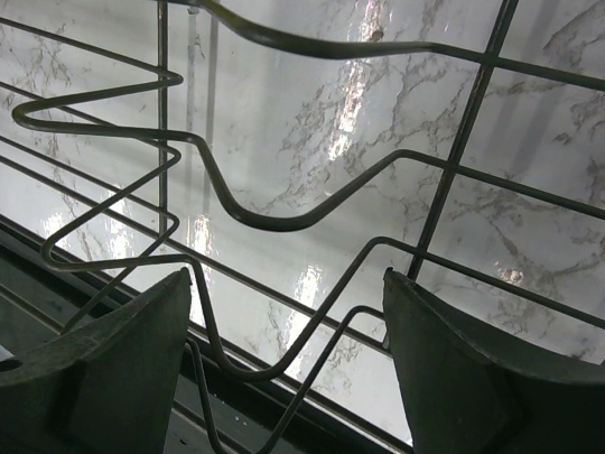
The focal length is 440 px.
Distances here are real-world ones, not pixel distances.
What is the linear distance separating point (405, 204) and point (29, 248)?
0.283 meters

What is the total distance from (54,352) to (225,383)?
0.201 m

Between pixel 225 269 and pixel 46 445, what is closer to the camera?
pixel 46 445

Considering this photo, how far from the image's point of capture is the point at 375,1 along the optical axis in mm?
137

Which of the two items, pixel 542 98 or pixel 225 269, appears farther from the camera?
pixel 225 269

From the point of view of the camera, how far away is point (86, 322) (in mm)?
302

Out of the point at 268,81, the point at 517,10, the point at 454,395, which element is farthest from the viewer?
the point at 268,81

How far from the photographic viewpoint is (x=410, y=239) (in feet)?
0.545

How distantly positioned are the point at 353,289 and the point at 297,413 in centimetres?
9.8

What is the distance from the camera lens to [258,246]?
0.204m

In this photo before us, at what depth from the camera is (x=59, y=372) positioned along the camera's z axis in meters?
0.069

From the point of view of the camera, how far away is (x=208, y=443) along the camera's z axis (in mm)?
290

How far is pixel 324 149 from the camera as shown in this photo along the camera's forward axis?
0.167 m

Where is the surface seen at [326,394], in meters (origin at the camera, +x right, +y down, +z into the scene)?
(0.012, 0.085, 0.224)

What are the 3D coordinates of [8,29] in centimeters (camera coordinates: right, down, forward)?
(-15.6, -10.5, 22.5)

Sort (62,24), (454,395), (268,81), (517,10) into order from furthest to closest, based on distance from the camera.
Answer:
(62,24) → (268,81) → (517,10) → (454,395)

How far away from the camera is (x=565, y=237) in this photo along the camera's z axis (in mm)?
140

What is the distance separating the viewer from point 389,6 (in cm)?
13.6

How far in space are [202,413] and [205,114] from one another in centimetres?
19.5

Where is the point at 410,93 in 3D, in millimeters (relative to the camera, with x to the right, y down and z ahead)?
(35, -44, 144)

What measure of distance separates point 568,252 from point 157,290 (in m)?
0.128

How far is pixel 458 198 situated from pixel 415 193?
1.5 cm

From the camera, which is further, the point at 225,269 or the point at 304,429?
the point at 304,429
